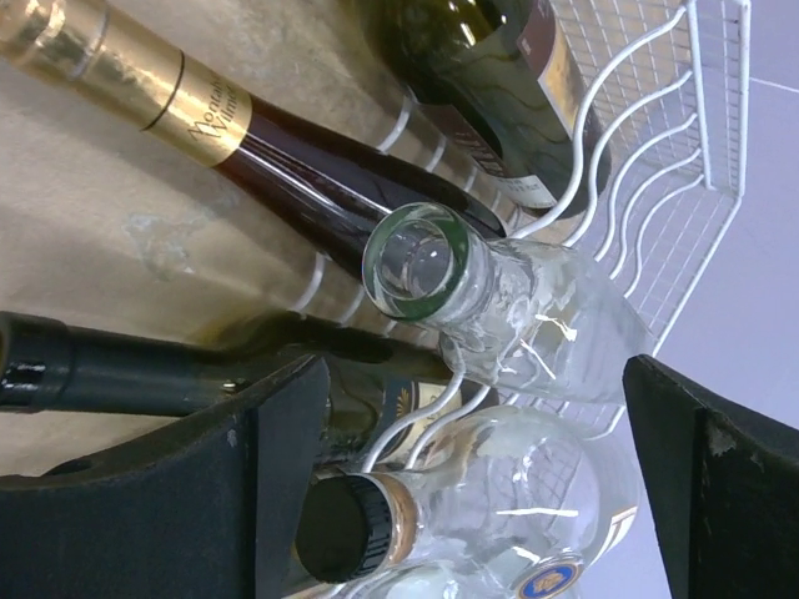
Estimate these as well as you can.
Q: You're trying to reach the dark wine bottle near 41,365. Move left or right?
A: left
